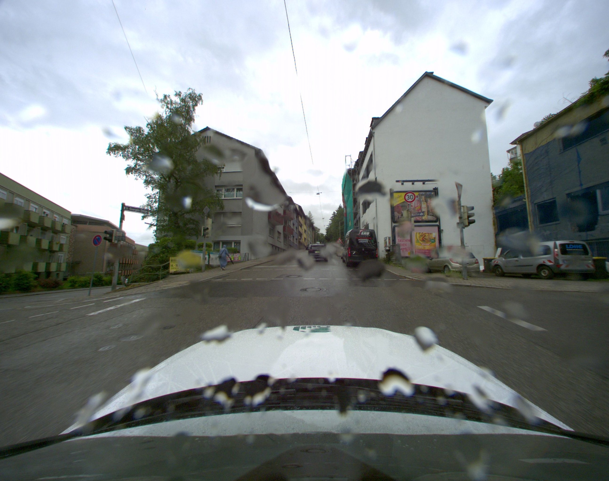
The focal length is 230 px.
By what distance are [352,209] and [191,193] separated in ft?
65.0

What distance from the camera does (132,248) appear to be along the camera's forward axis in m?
67.8

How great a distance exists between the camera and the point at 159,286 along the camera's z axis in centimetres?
919

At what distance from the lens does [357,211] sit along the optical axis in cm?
3457

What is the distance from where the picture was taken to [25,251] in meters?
26.5

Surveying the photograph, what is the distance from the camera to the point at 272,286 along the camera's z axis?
8.12 m

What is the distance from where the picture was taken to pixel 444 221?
64.5 feet

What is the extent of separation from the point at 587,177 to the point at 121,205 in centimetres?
2398

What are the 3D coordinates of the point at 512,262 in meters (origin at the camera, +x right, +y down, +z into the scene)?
(11.21, 1.27, 12.55)

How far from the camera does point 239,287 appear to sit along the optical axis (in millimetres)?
7979

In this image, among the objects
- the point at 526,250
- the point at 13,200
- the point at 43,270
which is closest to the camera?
the point at 526,250

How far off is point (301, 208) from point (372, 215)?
3967 cm

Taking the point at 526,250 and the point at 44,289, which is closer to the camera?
the point at 526,250

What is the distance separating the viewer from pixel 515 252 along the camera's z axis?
444 inches

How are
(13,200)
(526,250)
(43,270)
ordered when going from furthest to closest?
1. (43,270)
2. (13,200)
3. (526,250)

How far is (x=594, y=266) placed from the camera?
397 inches

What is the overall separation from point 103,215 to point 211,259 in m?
5.90

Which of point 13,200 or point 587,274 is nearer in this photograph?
point 587,274

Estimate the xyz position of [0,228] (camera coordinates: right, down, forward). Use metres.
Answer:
(-30.37, -1.00, 22.47)

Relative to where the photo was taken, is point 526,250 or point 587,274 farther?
point 526,250

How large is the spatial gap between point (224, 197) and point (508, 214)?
28.8 m

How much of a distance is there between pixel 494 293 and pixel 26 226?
43.1 metres

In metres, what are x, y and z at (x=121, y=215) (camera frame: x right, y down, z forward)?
(-8.50, -1.04, 10.32)
